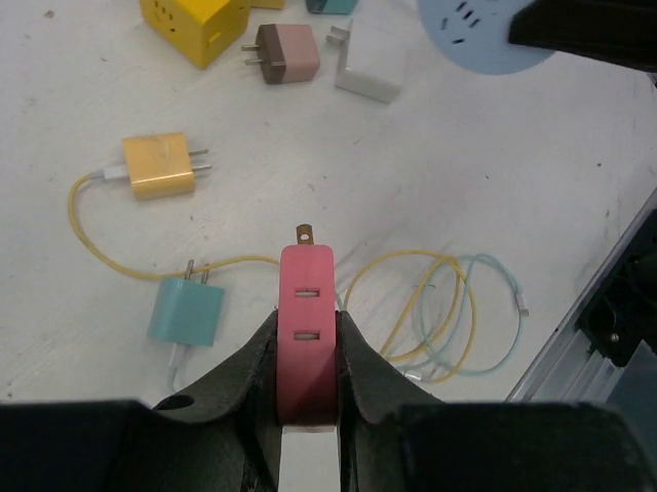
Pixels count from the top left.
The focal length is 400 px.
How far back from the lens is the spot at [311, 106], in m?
That's 0.352 m.
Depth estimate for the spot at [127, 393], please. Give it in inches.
I'd estimate 10.9 in.
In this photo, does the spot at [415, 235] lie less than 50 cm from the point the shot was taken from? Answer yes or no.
yes
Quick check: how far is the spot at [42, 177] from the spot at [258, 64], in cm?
Close to 18.6 cm.
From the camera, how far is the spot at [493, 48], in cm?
Approximately 23.4 cm.
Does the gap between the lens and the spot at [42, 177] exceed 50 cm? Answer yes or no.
no
